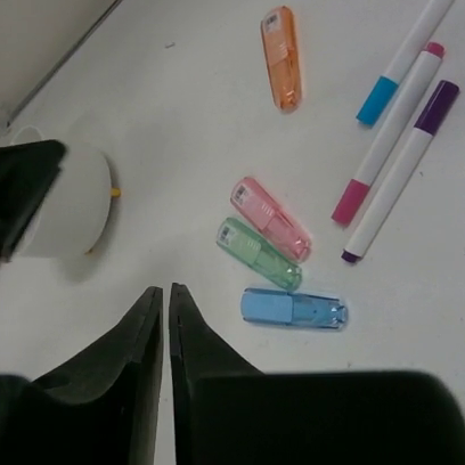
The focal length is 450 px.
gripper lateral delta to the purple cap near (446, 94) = 159 millimeters right
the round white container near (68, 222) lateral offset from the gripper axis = 115 millimeters left
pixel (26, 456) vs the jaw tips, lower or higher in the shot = lower
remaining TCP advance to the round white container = 238 millimeters
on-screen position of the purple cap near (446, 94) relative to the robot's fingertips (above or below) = above
